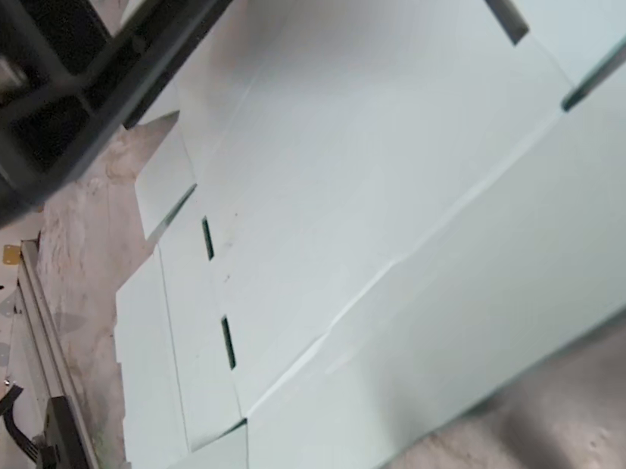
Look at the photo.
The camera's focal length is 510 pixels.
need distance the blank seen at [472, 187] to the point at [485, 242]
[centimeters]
approximately 1.2 cm
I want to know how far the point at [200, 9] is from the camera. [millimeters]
approximately 116 mm
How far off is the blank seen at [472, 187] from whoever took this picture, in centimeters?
approximately 11.4 cm
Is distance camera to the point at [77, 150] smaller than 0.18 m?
yes
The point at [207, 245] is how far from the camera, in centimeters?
approximately 22.3 cm
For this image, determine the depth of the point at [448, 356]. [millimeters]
approximately 121 mm
